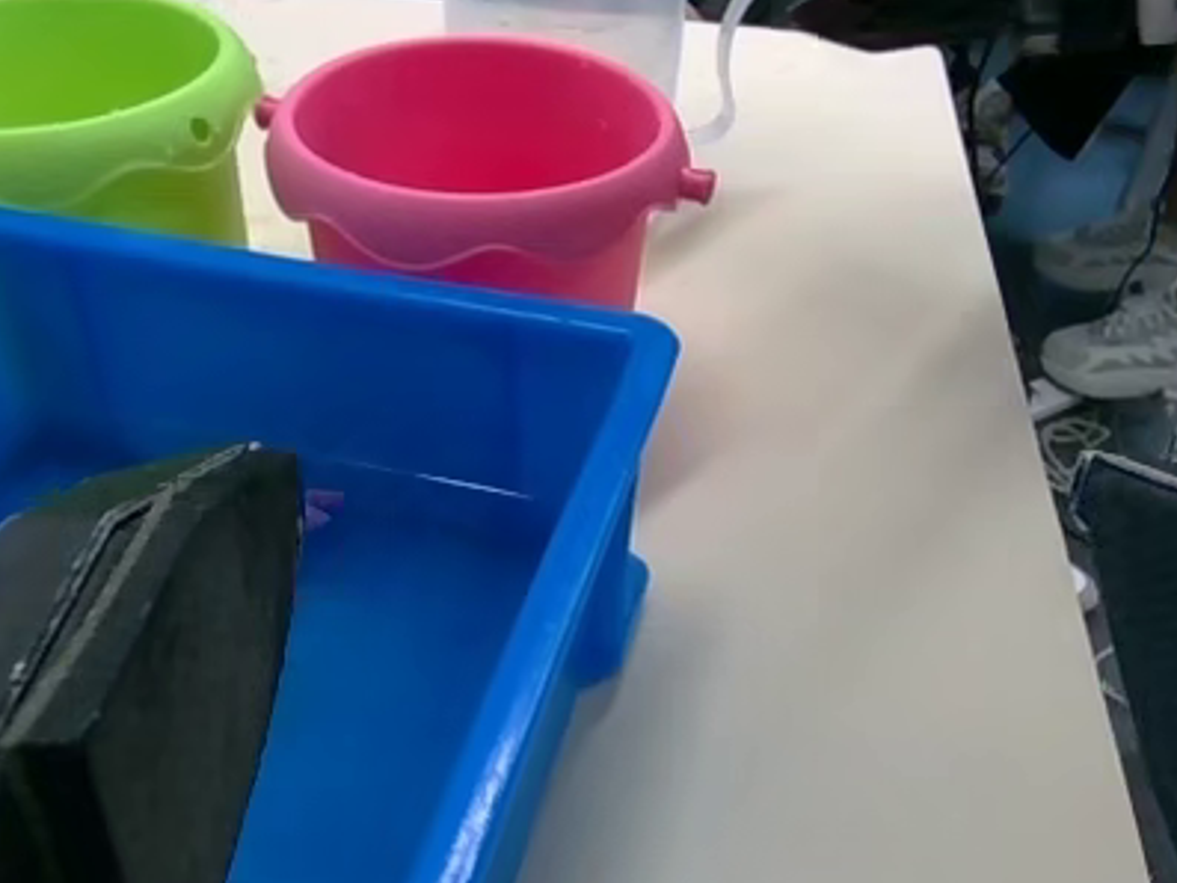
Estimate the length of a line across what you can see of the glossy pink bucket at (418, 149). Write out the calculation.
Real span ≈ 12.4 cm
Edge pixels: (263, 126), (708, 194)
Span in the image = sqrt((708 - 263)^2 + (194 - 126)^2) = 450 px
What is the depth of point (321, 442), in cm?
31.1
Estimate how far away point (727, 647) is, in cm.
31.1
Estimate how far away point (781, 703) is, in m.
0.298
